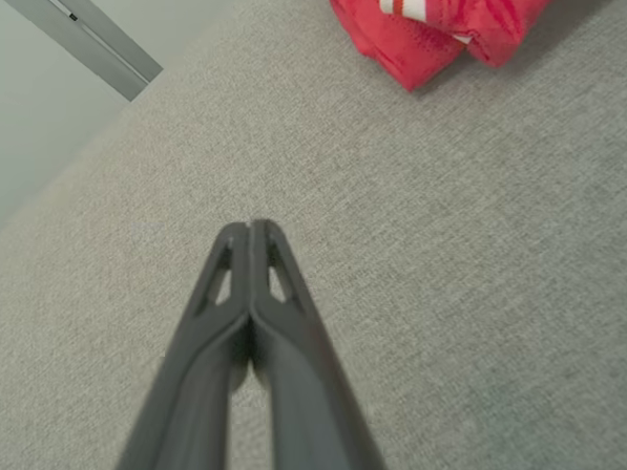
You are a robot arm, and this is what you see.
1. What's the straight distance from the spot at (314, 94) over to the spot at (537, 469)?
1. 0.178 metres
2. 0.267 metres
1
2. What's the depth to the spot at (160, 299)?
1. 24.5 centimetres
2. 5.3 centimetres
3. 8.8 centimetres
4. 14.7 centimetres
1
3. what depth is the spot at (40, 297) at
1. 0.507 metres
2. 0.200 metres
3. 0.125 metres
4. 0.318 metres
4
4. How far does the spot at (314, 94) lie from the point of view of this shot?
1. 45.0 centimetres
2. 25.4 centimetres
2
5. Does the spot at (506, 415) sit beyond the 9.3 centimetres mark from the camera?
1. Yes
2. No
1
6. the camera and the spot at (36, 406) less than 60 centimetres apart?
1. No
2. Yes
2
